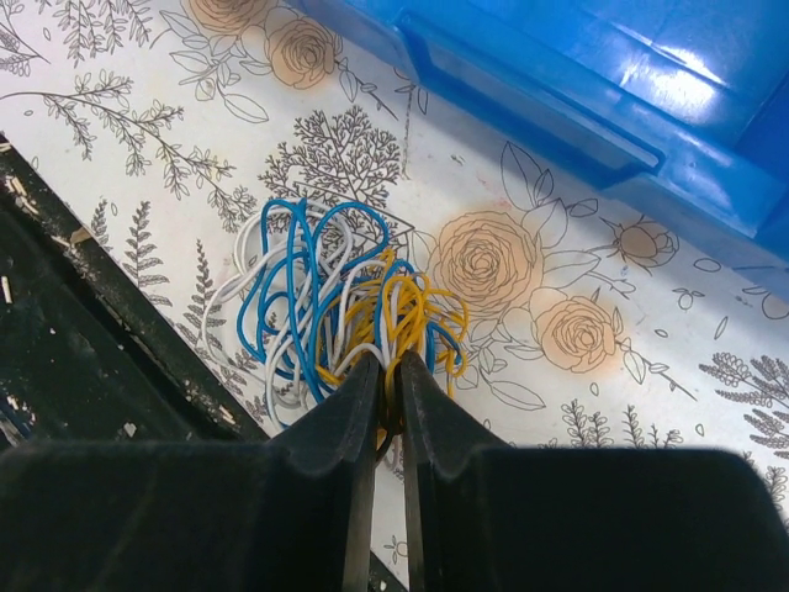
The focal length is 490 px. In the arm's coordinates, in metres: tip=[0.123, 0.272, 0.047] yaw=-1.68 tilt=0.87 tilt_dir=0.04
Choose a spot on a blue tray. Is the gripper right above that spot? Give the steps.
Blue tray: at (663, 98)
Spot straight below the gripper: (390, 363)
Offset right in the image ≈ 0.088 m
Offset up in the image ≈ 0.087 m
Image right, in the arm's axes = (cos(yaw), sin(yaw)) = (cos(-1.68), sin(-1.68)) = (-0.109, -0.994)
Image up, in the arm's axes = (-sin(yaw), cos(yaw)) = (0.994, -0.109)
Move = offset right · image right + offset up · image up = 0.088 · (-0.109, -0.994) + 0.087 · (0.994, -0.109) = (0.077, -0.097) m
New position = tip + move = (0.123, 0.272) + (0.077, -0.097) = (0.200, 0.175) m
Distance to move = √(0.077² + (-0.097)²) = 0.124 m
Lined up (within 0.02 m)? 0.124 ≥ 0.02, so no
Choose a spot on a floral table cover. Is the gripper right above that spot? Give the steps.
Floral table cover: at (165, 114)
Spot straight below the gripper: (390, 363)
Offset right in the image ≈ -0.098 m
Offset up in the image ≈ 0.094 m
Image right, in the arm's axes = (cos(yaw), sin(yaw)) = (cos(-1.68), sin(-1.68)) = (-0.109, -0.994)
Image up, in the arm's axes = (-sin(yaw), cos(yaw)) = (0.994, -0.109)
Move = offset right · image right + offset up · image up = -0.098 · (-0.109, -0.994) + 0.094 · (0.994, -0.109) = (0.104, 0.087) m
New position = tip + move = (0.123, 0.272) + (0.104, 0.087) = (0.227, 0.359) m
Distance to move = √(0.104² + 0.087²) = 0.136 m
Lined up (within 0.02 m)? 0.136 ≥ 0.02, so no
